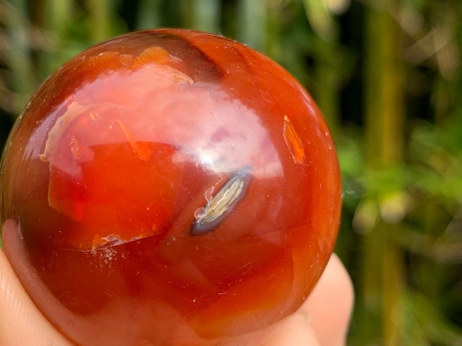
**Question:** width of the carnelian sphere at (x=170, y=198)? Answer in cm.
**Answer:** about 5.0 centimeters

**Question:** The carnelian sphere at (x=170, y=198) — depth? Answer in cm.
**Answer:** about 13.5 centimeters

